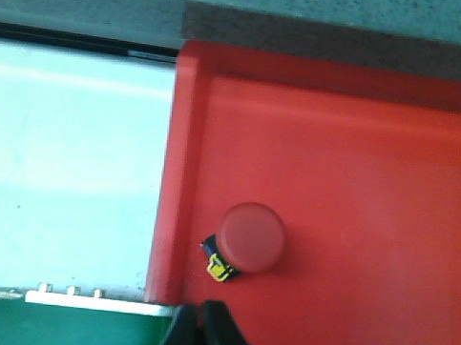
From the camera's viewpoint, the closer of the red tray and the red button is the red button.
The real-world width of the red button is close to 3.8 centimetres.
